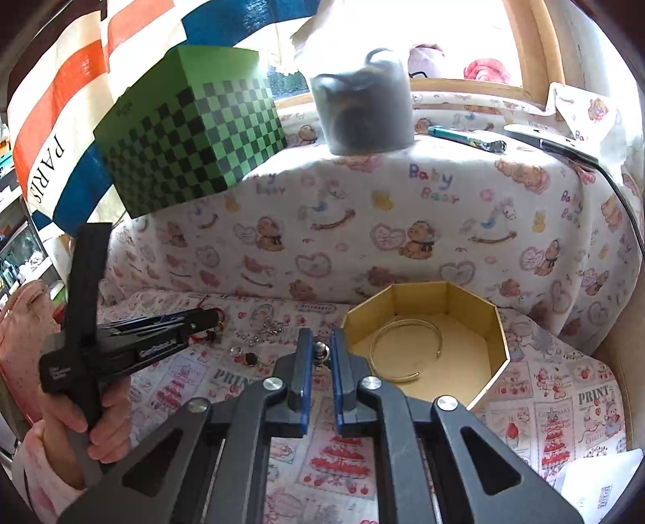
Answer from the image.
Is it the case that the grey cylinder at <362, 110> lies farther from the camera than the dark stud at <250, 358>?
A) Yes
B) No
B) No
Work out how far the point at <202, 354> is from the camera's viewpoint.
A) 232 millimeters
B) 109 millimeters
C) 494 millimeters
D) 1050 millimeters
A) 232 millimeters
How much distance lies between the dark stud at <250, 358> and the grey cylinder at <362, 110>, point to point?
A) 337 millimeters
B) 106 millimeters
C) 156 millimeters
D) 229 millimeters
D) 229 millimeters
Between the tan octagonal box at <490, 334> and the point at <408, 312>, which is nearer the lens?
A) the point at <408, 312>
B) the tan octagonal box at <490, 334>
B) the tan octagonal box at <490, 334>
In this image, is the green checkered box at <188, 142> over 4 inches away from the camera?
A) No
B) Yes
B) Yes
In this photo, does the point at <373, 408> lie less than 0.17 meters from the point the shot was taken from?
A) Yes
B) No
A) Yes
